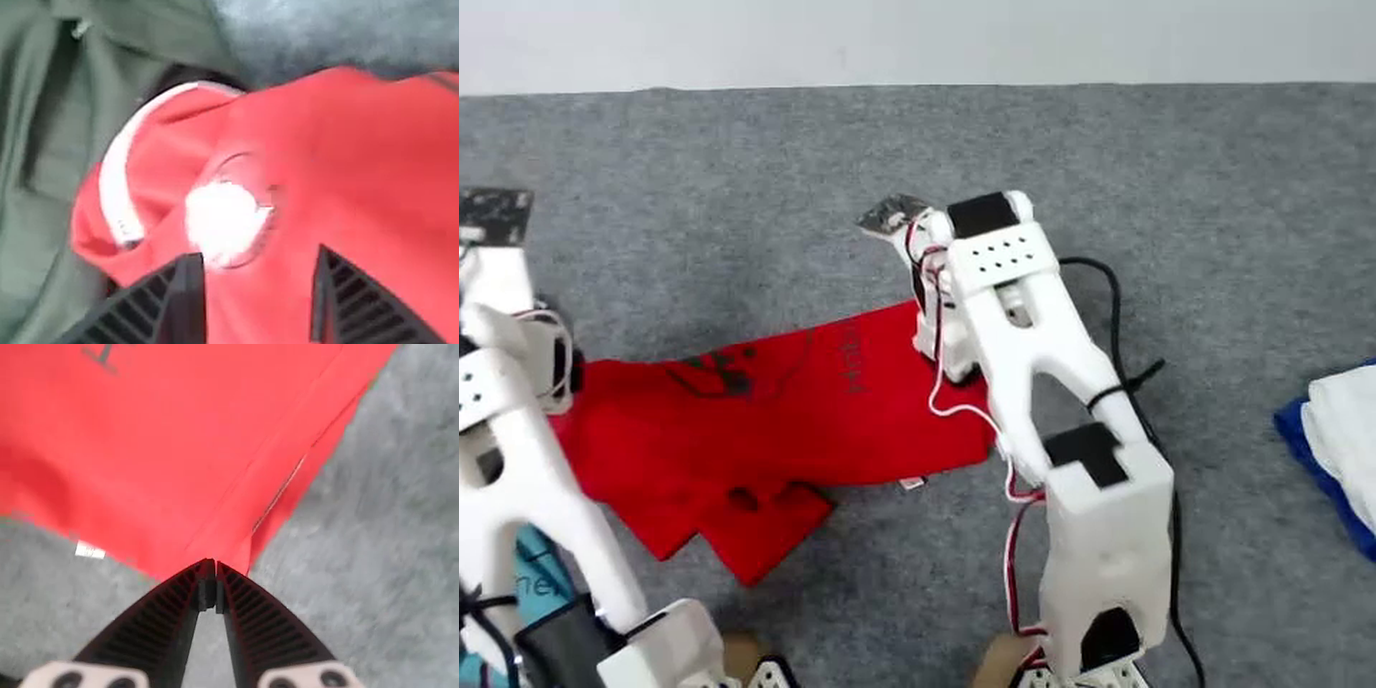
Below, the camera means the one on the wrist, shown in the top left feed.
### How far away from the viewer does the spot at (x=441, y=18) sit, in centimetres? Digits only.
20.9

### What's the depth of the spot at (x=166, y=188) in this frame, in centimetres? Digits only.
17.7

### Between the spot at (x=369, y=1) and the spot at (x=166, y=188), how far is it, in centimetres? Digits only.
9.6

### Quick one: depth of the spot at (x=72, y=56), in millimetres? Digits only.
209

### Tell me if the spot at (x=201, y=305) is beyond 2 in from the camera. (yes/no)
Yes.

